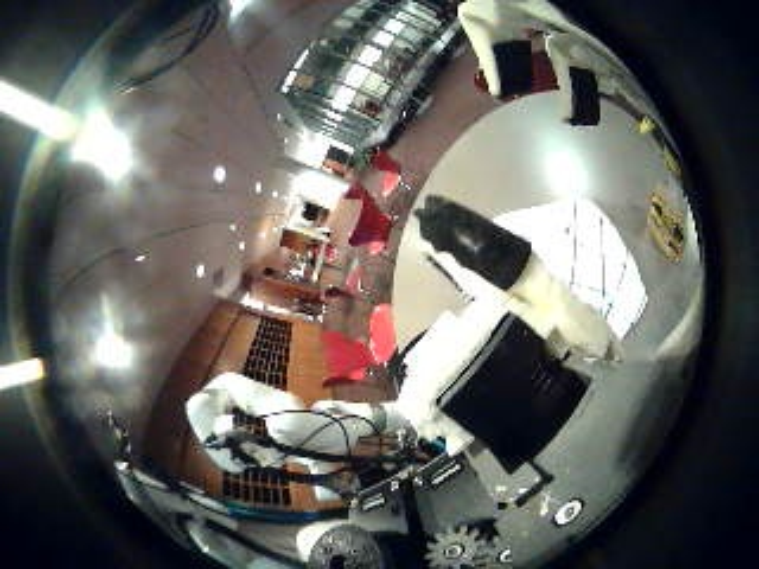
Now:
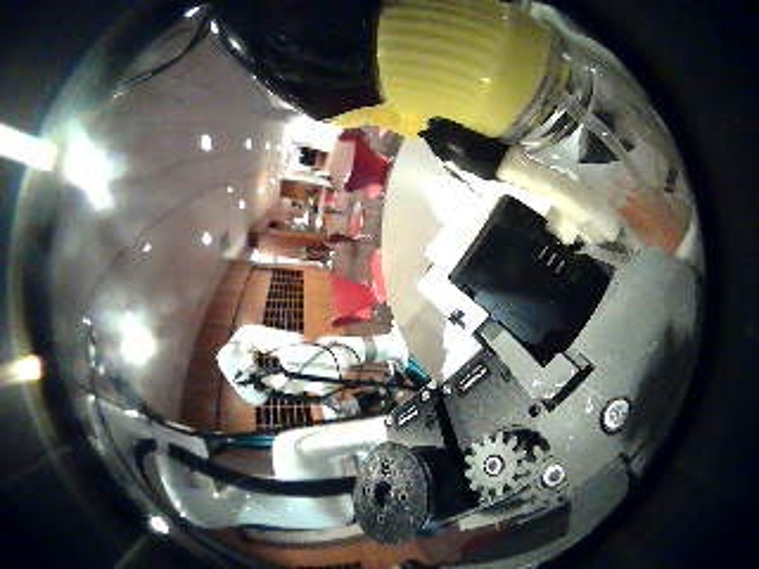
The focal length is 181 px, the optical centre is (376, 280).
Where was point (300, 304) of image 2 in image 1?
[285, 357]
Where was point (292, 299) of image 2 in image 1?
[278, 351]
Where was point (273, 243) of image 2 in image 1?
[266, 290]
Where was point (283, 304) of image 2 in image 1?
[267, 354]
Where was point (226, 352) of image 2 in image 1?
[199, 401]
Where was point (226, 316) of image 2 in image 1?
[206, 355]
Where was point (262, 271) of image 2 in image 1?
[250, 316]
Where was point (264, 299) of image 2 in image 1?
[248, 346]
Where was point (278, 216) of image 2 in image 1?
[275, 265]
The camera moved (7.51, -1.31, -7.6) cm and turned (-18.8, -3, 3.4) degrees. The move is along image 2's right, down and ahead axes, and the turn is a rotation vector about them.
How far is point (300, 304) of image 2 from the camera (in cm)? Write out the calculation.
Same point in image 1: (285, 357)
Lens distortion: too large to triangulate
Estimated depth ≈ 379.8 cm
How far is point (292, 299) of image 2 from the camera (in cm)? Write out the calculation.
Same point in image 1: (278, 351)
Lens distortion: too large to triangulate
Estimated depth ≈ 383.1 cm
